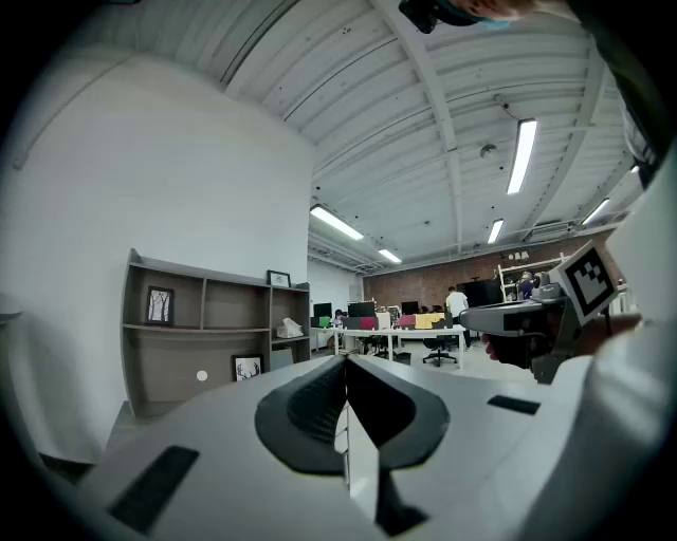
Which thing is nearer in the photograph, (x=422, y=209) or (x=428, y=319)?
(x=428, y=319)

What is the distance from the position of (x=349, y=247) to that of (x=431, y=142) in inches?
122.00

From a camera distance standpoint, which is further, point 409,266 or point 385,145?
point 409,266

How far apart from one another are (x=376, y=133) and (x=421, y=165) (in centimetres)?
68.9

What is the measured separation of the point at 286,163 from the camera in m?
1.12

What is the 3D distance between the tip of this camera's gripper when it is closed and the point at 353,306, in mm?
3083

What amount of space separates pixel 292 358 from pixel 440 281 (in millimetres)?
5133

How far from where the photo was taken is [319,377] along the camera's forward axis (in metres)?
0.07

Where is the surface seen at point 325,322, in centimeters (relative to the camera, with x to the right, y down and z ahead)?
(-32.9, 110.5, 341.8)

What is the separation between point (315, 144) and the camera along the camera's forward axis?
4.938 ft

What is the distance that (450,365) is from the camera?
2.31m

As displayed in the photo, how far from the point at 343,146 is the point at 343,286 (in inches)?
167.22

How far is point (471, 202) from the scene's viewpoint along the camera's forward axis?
2239 mm

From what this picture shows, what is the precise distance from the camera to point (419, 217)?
291.4cm

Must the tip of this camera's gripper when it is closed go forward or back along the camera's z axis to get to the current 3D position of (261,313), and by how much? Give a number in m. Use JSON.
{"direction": "forward", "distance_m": 0.667}

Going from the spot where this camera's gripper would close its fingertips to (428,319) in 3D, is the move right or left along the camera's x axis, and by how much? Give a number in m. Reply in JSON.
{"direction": "right", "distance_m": 1.323}

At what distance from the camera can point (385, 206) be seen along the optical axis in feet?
8.72

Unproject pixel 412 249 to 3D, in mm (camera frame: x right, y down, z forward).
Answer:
(2125, -681, 4475)

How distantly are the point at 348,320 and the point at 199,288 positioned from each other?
274.3cm

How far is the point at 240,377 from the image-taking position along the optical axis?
624mm

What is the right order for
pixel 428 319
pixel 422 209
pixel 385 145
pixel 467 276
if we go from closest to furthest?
pixel 385 145 → pixel 428 319 → pixel 422 209 → pixel 467 276

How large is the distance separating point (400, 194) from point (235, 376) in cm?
289.6

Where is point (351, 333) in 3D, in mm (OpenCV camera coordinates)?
(218, 1155, 2921)

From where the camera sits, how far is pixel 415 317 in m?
2.34

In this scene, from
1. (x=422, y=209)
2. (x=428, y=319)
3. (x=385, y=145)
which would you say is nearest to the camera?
(x=385, y=145)

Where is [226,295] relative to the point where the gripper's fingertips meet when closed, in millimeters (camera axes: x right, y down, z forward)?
(-566, 58, 578)

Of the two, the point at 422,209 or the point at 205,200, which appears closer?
the point at 205,200
